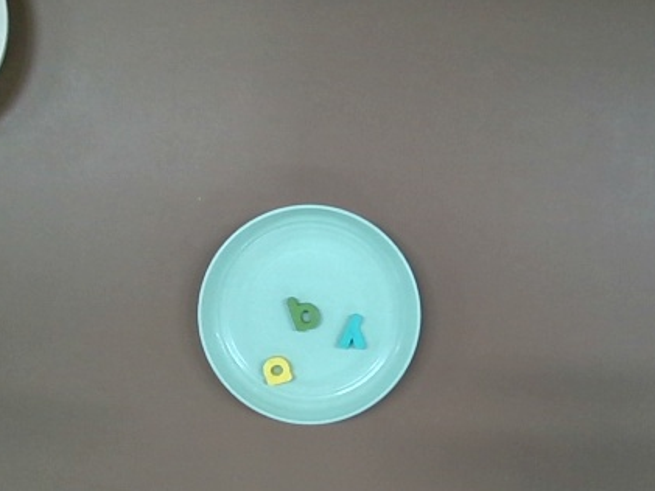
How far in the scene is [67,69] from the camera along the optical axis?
1.833ft

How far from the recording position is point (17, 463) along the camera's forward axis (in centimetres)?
57.5

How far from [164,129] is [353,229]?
0.640 ft

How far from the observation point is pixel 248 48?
55.3 cm

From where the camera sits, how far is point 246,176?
55.7cm

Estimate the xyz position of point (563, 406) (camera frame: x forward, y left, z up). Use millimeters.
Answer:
(556, -224, -153)

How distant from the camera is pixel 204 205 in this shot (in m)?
0.56

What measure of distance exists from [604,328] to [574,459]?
12.9 cm

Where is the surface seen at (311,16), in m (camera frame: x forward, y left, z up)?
(0.550, 0.014, 0.202)

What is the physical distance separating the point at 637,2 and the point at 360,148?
273mm

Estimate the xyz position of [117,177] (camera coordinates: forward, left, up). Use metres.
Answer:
(0.561, 0.193, 0.061)

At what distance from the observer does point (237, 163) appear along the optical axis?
1.828 feet

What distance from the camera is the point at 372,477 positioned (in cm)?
56.4

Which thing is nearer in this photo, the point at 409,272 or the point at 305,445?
the point at 409,272

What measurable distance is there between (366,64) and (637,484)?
0.47 meters

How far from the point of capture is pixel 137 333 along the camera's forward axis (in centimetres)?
56.6

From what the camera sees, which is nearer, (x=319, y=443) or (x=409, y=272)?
(x=409, y=272)

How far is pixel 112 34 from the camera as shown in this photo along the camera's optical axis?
55.6 centimetres

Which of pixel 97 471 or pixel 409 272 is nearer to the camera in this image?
pixel 409 272

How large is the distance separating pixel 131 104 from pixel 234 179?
4.50 inches

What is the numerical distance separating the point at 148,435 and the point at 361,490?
21.3 cm
